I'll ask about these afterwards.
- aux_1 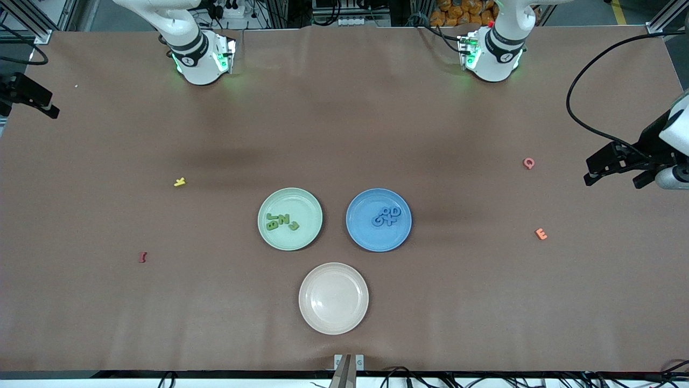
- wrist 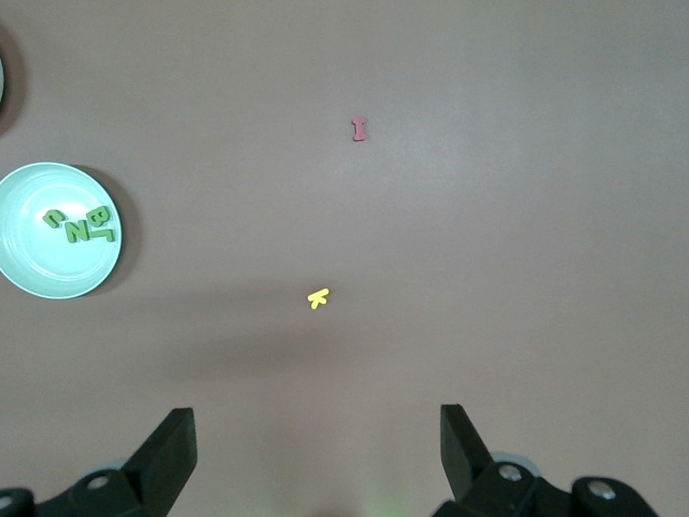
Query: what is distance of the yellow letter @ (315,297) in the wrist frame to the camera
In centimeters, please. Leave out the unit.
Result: 58.2
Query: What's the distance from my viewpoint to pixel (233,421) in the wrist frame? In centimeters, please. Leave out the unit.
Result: 61.8
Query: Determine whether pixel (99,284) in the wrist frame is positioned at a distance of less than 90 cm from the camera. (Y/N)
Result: Y
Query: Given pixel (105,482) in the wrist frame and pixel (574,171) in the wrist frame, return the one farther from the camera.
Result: pixel (574,171) in the wrist frame
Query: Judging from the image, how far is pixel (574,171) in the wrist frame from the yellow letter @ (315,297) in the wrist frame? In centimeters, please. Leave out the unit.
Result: 38.0
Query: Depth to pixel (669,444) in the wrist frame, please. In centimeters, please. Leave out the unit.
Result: 60.9
